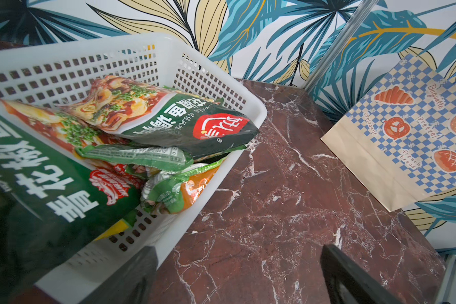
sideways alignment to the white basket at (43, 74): left 9.5 inches
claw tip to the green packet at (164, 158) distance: 4.1 inches
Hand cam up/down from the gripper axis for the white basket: up
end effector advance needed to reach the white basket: 6.7 inches
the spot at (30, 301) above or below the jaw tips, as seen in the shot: below
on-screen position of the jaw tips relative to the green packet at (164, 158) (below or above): below
